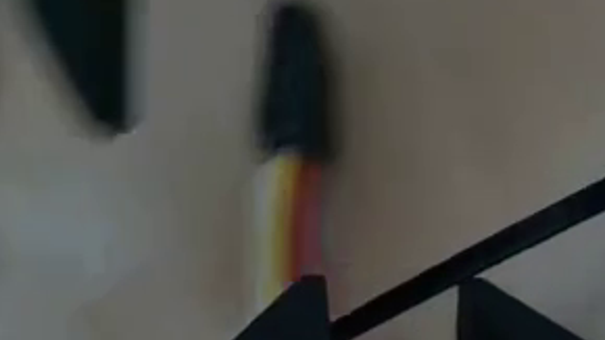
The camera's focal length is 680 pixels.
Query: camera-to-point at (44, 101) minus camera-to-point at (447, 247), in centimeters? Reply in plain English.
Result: 12.9cm, approximately.
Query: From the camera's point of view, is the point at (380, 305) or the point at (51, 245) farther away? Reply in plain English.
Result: Probably the point at (51, 245).
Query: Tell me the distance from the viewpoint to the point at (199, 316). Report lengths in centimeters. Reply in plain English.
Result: Its depth is about 18.2cm.
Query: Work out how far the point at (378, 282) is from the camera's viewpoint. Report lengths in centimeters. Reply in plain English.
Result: 15.1cm.
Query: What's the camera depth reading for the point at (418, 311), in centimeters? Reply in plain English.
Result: The depth is 14.3cm.
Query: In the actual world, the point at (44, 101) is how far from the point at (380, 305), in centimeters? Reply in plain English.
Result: Roughly 18.1cm in a straight line.
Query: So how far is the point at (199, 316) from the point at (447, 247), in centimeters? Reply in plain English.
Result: approx 7.3cm
